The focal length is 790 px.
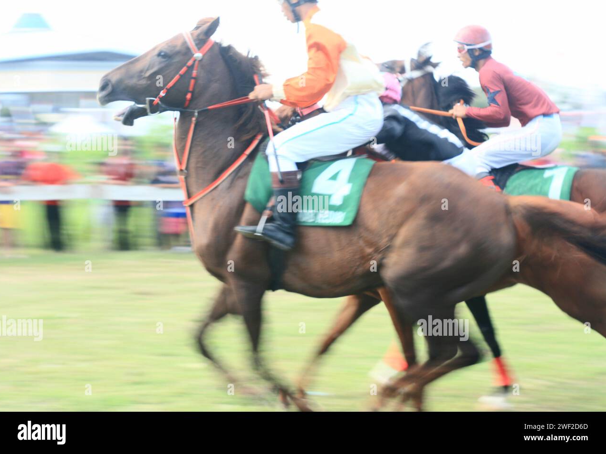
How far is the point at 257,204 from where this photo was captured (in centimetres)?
462

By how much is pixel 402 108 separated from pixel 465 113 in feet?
1.69

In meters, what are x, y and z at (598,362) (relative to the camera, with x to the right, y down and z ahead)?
(2.28, 1.05, 6.07)

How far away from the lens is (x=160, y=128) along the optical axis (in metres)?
11.3

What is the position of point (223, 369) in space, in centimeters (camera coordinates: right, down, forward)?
(-52, 93, 512)

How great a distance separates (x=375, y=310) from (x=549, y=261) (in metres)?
3.70

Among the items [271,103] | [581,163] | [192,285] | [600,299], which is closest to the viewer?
[600,299]

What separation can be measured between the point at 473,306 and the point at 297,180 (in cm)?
161

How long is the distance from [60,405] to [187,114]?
196cm

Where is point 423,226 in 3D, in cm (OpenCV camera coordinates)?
(67, 0, 436)

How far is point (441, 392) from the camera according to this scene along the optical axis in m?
5.31

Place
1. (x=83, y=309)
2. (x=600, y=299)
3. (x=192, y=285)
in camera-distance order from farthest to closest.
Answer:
1. (x=192, y=285)
2. (x=83, y=309)
3. (x=600, y=299)

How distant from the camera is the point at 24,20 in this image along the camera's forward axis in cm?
2003

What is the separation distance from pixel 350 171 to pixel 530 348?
9.45ft

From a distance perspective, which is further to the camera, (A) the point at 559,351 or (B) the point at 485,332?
(A) the point at 559,351

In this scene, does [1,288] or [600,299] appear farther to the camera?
[1,288]

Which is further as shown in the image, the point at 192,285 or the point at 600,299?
the point at 192,285

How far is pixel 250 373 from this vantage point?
18.4 feet

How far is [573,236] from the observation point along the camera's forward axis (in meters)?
4.51

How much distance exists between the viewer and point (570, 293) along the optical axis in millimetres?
4653

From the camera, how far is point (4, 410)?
4648mm

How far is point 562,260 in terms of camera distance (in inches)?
181

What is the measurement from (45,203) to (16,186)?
43 centimetres
